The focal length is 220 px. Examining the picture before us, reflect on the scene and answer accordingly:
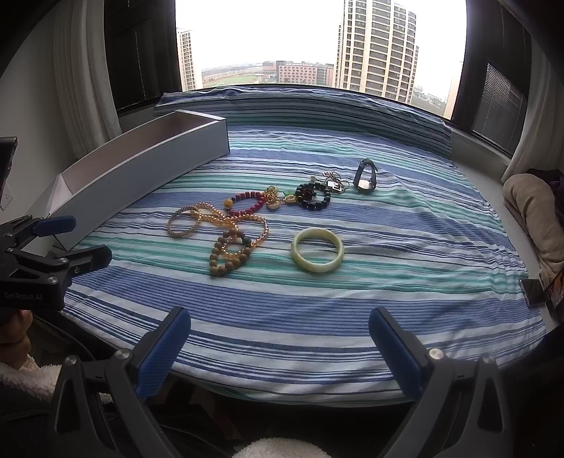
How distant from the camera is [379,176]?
47.0 centimetres

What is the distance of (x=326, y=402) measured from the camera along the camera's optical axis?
191 mm

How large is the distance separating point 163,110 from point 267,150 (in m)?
0.55

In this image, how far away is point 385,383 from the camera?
0.19 m

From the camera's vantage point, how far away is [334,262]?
0.968 ft

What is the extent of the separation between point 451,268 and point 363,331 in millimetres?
217

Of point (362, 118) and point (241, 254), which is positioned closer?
point (241, 254)

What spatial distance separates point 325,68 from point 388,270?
0.83 meters

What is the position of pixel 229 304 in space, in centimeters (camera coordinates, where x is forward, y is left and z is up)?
(26.4, 6.3, -7.8)

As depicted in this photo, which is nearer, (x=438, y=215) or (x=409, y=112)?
(x=438, y=215)

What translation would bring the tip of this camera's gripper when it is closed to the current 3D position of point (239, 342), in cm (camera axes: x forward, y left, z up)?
(10.3, 4.7, -7.9)

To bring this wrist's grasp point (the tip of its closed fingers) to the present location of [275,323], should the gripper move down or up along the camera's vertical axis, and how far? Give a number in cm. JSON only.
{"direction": "down", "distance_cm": 6.0}

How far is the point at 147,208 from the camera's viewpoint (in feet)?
1.29

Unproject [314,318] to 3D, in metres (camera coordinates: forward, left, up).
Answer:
(0.252, -0.043, -0.092)

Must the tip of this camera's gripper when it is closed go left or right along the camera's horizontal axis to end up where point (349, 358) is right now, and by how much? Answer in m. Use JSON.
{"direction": "right", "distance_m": 0.080}

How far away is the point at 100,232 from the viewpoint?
13.62 inches

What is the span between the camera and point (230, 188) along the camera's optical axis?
0.43 m

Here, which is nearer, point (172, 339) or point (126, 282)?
point (172, 339)

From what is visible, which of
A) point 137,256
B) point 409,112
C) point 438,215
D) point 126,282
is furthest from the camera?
point 409,112

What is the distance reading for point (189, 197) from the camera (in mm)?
410

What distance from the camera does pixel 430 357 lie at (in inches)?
2.48

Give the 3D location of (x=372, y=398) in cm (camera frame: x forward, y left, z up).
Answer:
(18.5, -10.7, -17.9)

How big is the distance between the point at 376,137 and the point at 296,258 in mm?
612

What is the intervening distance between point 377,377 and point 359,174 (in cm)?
36.1

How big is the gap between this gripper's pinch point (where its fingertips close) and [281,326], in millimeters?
132

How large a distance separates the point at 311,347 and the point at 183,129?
2.450 ft

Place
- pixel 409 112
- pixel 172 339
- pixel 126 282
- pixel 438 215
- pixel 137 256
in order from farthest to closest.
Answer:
pixel 409 112, pixel 438 215, pixel 137 256, pixel 126 282, pixel 172 339
